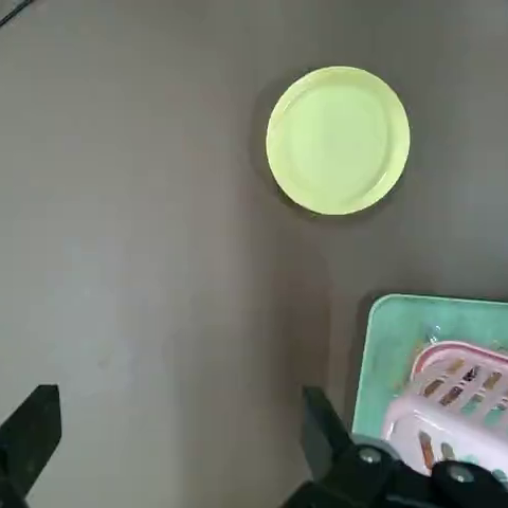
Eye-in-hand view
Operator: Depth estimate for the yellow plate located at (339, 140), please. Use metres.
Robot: 0.538 m
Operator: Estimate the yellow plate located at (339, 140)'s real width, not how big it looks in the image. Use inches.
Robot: 7.4 in
